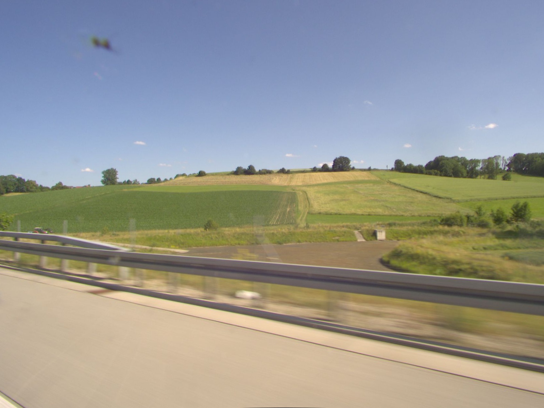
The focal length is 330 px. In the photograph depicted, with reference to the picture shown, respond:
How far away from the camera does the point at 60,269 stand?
902 cm

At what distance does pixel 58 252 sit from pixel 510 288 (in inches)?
1117

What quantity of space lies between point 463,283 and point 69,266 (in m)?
35.3

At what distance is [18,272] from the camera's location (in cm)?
891

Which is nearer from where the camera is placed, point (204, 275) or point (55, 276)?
point (204, 275)

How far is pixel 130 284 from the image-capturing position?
22.9 ft

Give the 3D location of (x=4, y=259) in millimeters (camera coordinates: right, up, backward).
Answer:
(-8564, -1708, -10956)

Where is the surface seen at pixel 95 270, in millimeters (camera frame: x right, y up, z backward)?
(-4611, -1684, -8854)

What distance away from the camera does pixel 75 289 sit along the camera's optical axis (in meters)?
6.78

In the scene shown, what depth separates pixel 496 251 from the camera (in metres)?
51.0

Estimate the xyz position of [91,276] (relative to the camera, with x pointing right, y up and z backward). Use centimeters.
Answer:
(-426, -165, -799)

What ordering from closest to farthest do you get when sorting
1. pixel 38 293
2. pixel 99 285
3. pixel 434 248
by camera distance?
pixel 38 293, pixel 99 285, pixel 434 248

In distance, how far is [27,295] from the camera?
630cm

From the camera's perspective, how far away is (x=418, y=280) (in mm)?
39009

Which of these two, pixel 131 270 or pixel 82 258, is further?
pixel 131 270

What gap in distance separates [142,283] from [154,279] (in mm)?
919

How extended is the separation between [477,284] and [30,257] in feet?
115

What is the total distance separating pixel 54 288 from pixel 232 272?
4.06 meters

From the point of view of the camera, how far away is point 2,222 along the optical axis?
27.9m

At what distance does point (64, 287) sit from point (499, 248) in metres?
61.0

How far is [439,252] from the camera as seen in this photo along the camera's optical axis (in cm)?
4293

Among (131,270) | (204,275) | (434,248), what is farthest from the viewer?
(434,248)

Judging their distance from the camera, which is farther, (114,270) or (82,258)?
(114,270)
